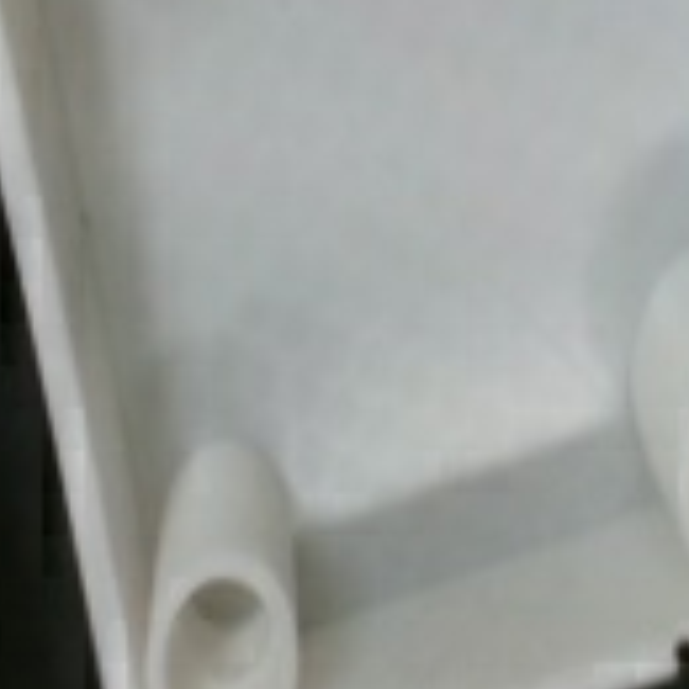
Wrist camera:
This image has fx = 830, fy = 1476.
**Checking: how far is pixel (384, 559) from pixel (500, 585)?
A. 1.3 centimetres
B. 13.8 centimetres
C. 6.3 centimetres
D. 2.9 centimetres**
D

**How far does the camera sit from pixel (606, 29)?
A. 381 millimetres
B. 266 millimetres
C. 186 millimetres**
C

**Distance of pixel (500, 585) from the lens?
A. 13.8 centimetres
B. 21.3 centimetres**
B

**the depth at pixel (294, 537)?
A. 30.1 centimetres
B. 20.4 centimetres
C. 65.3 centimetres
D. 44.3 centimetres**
B

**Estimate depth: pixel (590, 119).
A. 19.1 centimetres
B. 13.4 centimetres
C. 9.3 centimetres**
A

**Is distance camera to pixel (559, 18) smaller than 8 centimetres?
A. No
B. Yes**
A

